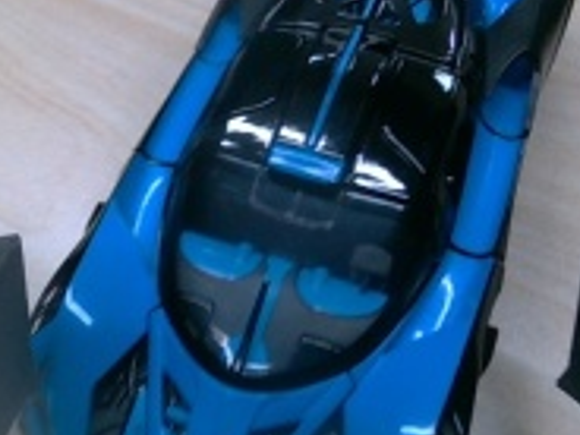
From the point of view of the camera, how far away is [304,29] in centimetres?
9.8

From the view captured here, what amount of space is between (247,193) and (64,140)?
2.95 inches

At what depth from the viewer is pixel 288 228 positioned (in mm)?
90

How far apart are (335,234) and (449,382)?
0.076ft

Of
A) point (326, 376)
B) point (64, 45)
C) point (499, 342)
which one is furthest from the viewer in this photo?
point (64, 45)

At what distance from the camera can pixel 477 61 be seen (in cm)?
10.0

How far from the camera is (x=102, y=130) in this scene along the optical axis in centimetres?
15.0

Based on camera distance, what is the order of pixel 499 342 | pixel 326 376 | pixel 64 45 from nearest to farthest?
pixel 326 376
pixel 499 342
pixel 64 45

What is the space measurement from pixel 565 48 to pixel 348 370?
10.7cm

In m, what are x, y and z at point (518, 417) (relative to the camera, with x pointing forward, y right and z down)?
(0.119, 0.038, 0.034)

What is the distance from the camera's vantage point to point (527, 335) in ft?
0.412

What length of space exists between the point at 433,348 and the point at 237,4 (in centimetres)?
5.8

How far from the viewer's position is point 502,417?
4.67 inches

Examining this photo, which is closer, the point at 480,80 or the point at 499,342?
the point at 480,80

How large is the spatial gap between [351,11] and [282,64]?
13mm

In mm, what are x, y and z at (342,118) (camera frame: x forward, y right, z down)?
(92, 7, -13)

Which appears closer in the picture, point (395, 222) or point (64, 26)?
point (395, 222)

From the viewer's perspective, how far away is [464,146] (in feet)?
0.346

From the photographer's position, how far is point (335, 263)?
0.088m

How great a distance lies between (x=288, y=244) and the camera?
8.9cm

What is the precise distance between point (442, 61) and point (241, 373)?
0.052 metres

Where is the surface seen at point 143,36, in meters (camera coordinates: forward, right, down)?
(0.164, -0.035, -0.044)

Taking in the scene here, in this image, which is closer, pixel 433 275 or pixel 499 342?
pixel 433 275
